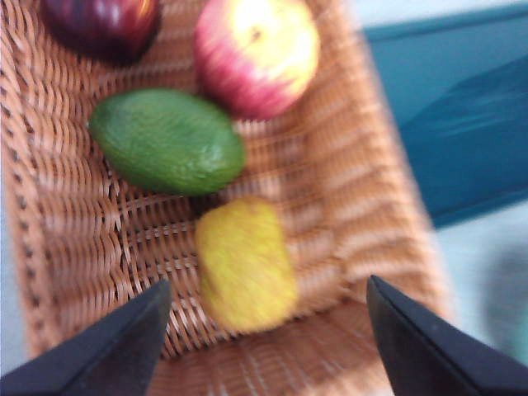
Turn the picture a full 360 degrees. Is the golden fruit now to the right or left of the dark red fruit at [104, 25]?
right
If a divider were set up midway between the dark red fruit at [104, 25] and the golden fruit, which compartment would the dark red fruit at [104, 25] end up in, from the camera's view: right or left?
left
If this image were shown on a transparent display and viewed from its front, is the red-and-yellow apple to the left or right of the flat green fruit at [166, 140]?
right
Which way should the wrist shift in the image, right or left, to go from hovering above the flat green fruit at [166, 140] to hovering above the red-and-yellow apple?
right
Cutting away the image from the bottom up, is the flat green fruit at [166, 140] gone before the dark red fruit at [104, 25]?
yes
